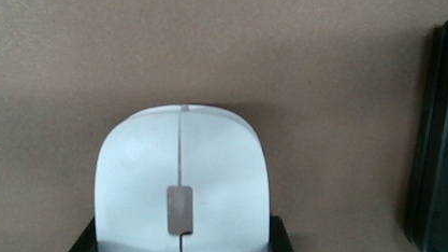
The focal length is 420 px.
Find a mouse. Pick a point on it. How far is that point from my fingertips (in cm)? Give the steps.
Where the fingertips would meet: pixel (186, 251), depth ≈ 16.4 cm
Mouse: pixel (182, 181), depth ≈ 12.9 cm
Forward = object depth − fingertip depth = 12.9 − 16.4 = -3.5 cm
Right of the fingertips ≈ 0.1 cm
Down from the fingertips ≈ -3.5 cm
Straight-line distance = √(forward² + right² + down²) = √((-3.5)² + 0.1² + (-3.5)²) = 5.0 cm
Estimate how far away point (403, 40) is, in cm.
14.6
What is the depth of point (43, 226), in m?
0.155
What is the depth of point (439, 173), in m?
0.137
